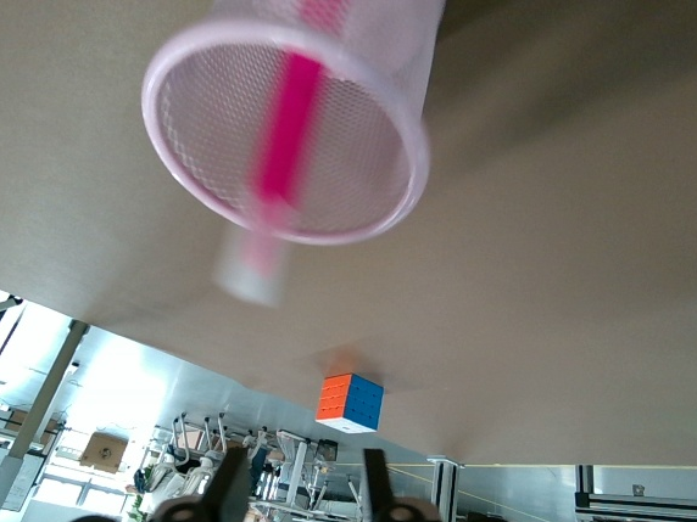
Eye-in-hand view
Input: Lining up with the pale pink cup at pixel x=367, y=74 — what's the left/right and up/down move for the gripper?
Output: right: 1.8 centimeters; up: 11.8 centimeters
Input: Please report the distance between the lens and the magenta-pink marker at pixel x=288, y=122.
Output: roughly 15.8 centimeters
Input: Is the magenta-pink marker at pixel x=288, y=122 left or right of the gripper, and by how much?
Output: left: 0.5 centimeters
